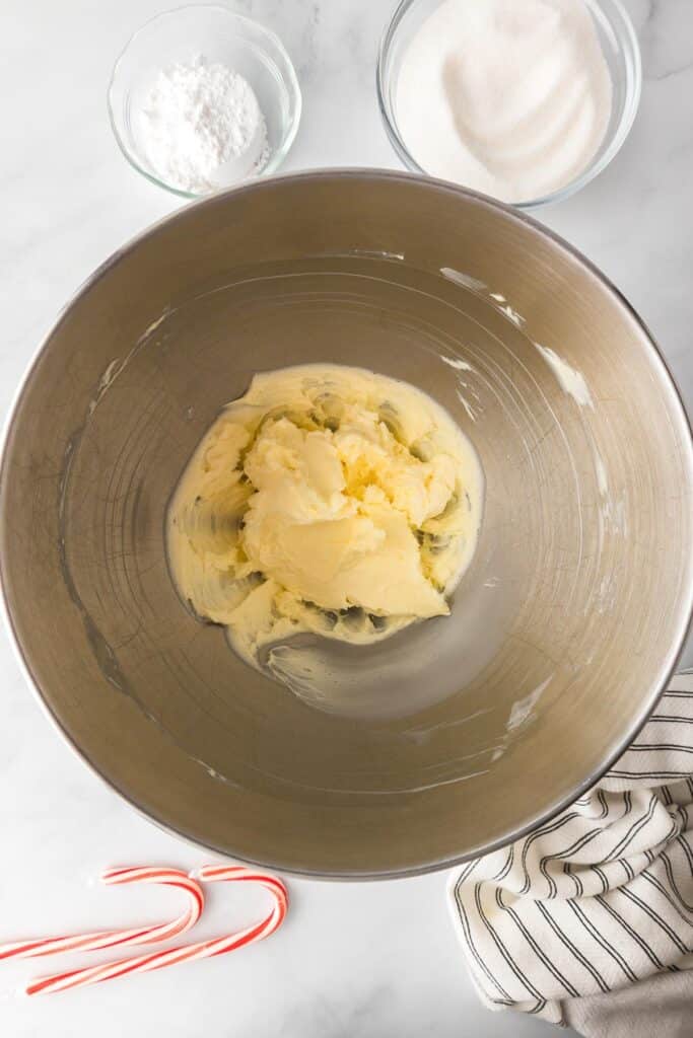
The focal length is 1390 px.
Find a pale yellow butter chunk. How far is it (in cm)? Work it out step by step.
Location: (324, 509)
Edges: (171, 565), (474, 452)
Span in the image = √((474 - 171)² + (565 - 452)²) = 323 px
Actual span ≈ 12.3 cm
Distance from the camera = focal length × actual span / span in the image = 1390 × 12.3 / 323 = 52.9 cm
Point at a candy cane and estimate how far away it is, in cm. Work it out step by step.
Location: (182, 950)
Edges: (28, 993), (286, 892)
Span in the image = √((286 - 28)² + (993 - 892)²) = 277 px
Actual span ≈ 11.6 cm
Distance from the camera = focal length × actual span / span in the image = 1390 × 11.6 / 277 = 58.2 cm
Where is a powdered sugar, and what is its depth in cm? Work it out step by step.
Location: (203, 127)
Edges: (172, 66), (230, 182)
Span in the image = √((230 - 172)² + (182 - 66)²) = 130 px
Actual span ≈ 5.2 cm
Distance from the camera = focal length × actual span / span in the image = 1390 × 5.2 / 130 = 55.6 cm
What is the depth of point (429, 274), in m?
0.483
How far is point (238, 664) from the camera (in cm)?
52.0
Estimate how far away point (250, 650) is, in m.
0.528
